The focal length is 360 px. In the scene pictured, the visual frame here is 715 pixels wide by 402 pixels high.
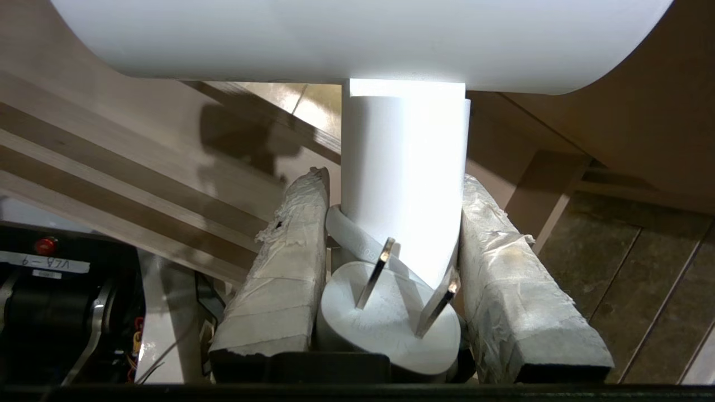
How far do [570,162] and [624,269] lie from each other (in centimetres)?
19.1

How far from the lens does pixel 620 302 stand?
549 mm

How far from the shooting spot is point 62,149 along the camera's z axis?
16.97 inches

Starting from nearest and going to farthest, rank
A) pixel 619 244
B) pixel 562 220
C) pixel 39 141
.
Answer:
1. pixel 39 141
2. pixel 619 244
3. pixel 562 220

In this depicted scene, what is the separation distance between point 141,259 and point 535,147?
77.0 centimetres

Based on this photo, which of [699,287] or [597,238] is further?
[597,238]

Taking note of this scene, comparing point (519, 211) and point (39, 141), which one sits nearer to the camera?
point (39, 141)

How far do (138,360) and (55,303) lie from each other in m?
0.17

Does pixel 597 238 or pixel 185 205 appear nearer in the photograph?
pixel 185 205

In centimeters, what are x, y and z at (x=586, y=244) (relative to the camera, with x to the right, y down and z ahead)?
(41.1, 7.6, 64.7)

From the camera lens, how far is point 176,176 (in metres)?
0.49

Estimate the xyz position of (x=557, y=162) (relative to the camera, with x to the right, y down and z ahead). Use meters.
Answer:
(0.351, -0.071, 0.637)

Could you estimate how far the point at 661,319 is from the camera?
49.1cm

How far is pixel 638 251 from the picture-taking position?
0.56m

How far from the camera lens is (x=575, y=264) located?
25.61 inches

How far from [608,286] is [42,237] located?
0.93m

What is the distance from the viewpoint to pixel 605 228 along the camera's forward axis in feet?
2.07

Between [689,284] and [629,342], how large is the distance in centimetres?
11.3

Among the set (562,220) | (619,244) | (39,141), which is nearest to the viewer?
(39,141)

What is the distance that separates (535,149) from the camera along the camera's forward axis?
70.8cm

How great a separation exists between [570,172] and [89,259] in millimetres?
832

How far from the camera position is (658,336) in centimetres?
48.5

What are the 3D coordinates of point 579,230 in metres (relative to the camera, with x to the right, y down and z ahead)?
(0.415, 0.054, 0.677)
